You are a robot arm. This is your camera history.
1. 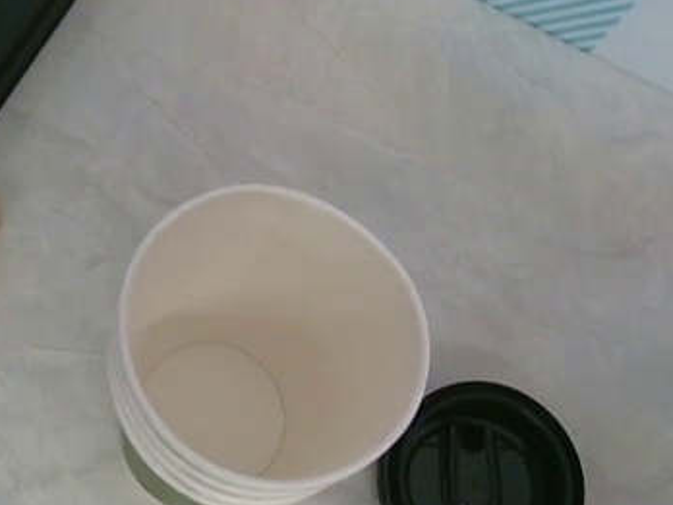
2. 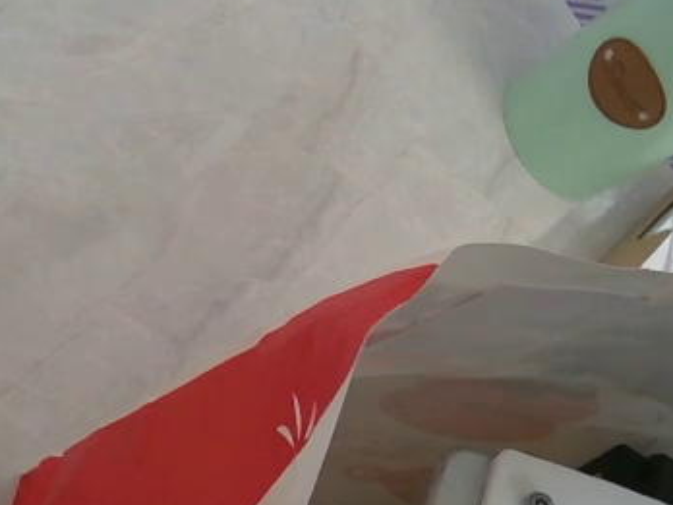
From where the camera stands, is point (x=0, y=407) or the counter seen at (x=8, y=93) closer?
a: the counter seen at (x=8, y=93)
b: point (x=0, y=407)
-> b
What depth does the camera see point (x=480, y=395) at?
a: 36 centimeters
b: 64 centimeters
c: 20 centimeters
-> c
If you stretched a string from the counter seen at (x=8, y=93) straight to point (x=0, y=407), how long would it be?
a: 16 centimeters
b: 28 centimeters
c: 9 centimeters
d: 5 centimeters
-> a
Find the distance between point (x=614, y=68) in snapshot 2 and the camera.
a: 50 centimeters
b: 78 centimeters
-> a
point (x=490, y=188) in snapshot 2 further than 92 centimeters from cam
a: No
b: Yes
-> a
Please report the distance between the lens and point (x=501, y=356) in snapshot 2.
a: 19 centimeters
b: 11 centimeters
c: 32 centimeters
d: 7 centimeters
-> a
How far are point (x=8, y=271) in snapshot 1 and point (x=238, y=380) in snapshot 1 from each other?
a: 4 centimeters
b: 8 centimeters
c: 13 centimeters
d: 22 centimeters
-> c
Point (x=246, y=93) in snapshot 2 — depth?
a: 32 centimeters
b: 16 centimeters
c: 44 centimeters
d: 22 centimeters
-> c
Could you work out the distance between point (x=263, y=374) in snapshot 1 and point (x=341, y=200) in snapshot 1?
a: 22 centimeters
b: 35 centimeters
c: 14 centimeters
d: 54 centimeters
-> c
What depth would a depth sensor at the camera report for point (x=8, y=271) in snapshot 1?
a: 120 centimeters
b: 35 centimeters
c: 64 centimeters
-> b
